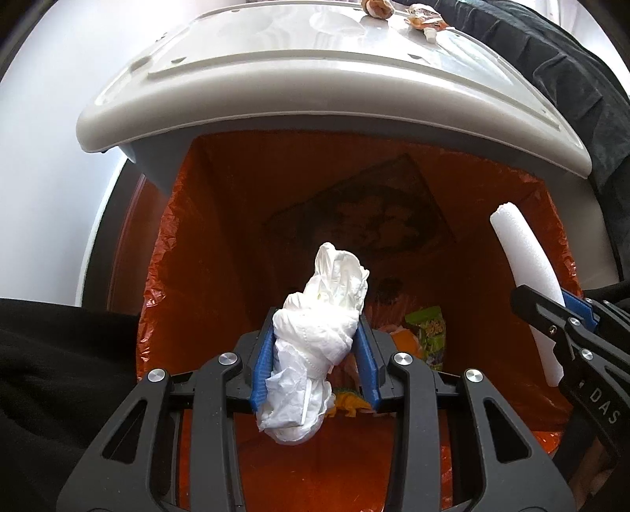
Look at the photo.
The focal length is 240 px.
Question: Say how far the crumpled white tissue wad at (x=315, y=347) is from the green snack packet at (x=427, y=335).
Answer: About 35.5 cm apart.

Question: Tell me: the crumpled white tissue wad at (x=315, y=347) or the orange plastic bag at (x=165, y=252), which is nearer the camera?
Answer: The crumpled white tissue wad is closer.

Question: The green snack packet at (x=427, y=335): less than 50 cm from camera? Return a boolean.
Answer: True

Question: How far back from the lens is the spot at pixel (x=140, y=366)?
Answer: 9.4 cm from the camera.

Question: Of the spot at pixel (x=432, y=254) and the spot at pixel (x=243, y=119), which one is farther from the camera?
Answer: The spot at pixel (x=432, y=254) lies farther out.

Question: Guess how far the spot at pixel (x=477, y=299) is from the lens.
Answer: Close to 29.2 cm.

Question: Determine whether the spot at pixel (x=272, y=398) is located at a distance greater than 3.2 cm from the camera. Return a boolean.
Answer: True

